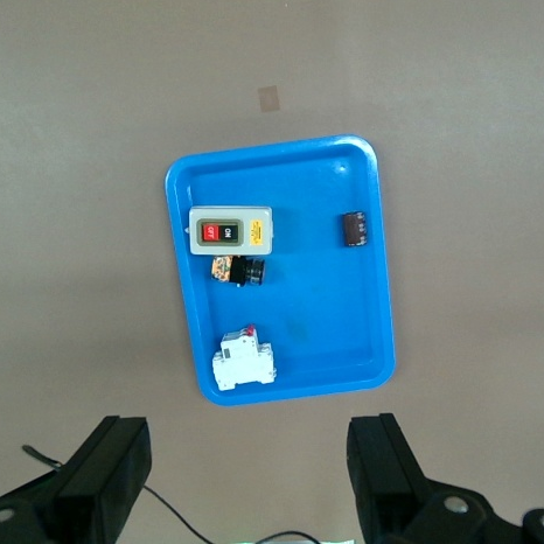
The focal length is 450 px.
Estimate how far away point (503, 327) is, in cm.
62.0
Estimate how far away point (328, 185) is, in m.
0.583
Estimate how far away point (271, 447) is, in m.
0.654
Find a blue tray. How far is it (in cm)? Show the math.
Location: (319, 305)
Edge pixels: (267, 146), (299, 396)
Span in the image = √((299 - 267)² + (396 - 146)²) = 252 px
Real span ≈ 32.6 cm
Distance = focal length · real span / span in the image = 450 · 32.6 / 252 = 58.2 cm
